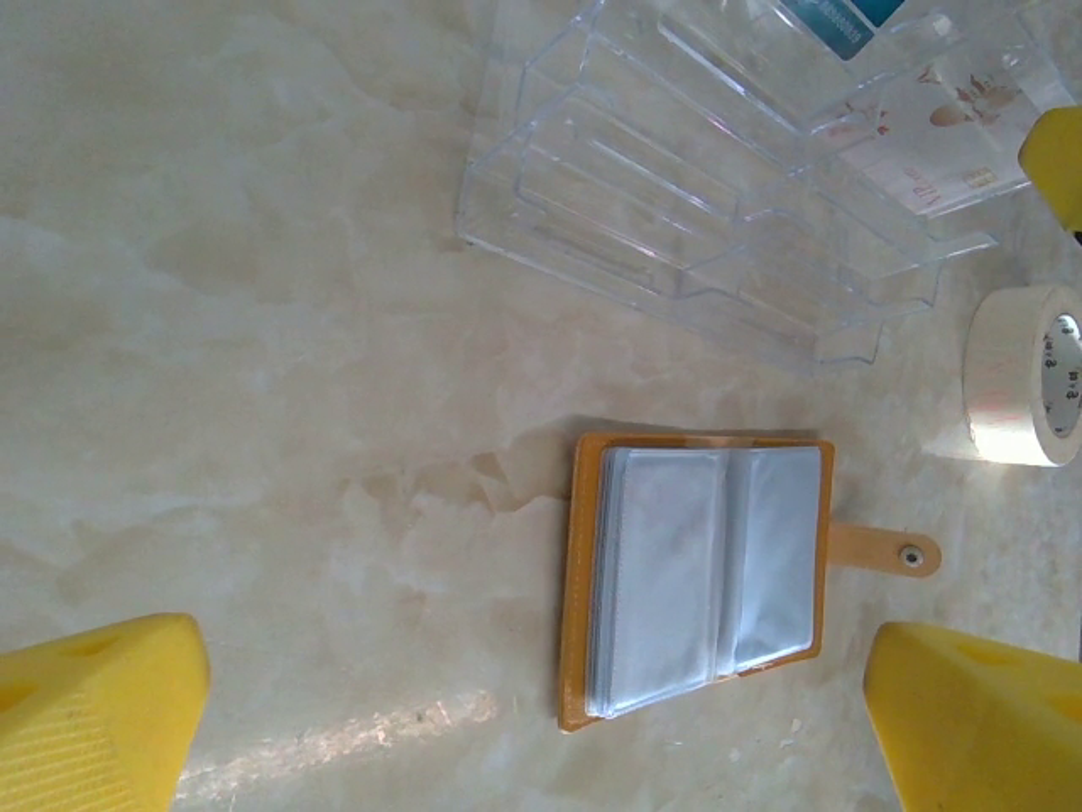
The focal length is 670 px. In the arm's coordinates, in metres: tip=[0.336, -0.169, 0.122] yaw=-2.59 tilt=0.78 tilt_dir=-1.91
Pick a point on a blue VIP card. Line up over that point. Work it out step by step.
Blue VIP card: pixel (857, 34)
Going straight down, the gripper lands at: (292, 537)
Offset right in the image ~ 0.138 m
Offset up in the image ~ 0.148 m
Image right, in the arm's axes = (cos(yaw), sin(yaw)) = (cos(-2.59), sin(-2.59)) = (-0.852, -0.524)
Image up, in the arm's axes = (-sin(yaw), cos(yaw)) = (0.524, -0.852)
Move = offset right * image right + offset up * image up = 0.138 * (-0.852, -0.524) + 0.148 * (0.524, -0.852) = (-0.040, -0.198) m
Goal = tip + move = (0.336, -0.169) + (-0.040, -0.198) = (0.296, -0.367) m
Distance to move = sqrt((-0.040)**2 + (-0.198)**2) = 0.202 m
Lined up to begin with (within 0.02 m)? 0.202 >= 0.02, so no
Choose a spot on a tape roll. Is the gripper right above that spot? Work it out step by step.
Tape roll: pixel (1023, 347)
Going straight down, the gripper lands at: (292, 537)
Offset right in the image ~ 0.416 m
Offset up in the image ~ 0.075 m
Image right, in the arm's axes = (cos(yaw), sin(yaw)) = (cos(-2.59), sin(-2.59)) = (-0.852, -0.524)
Image up, in the arm's axes = (-sin(yaw), cos(yaw)) = (0.524, -0.852)
Move = offset right * image right + offset up * image up = 0.416 * (-0.852, -0.524) + 0.075 * (0.524, -0.852) = (-0.315, -0.282) m
Goal = tip + move = (0.336, -0.169) + (-0.315, -0.282) = (0.021, -0.451) m
Distance to move = sqrt((-0.315)**2 + (-0.282)**2) = 0.423 m
Lined up (within 0.02 m)? 0.423 >= 0.02, so no
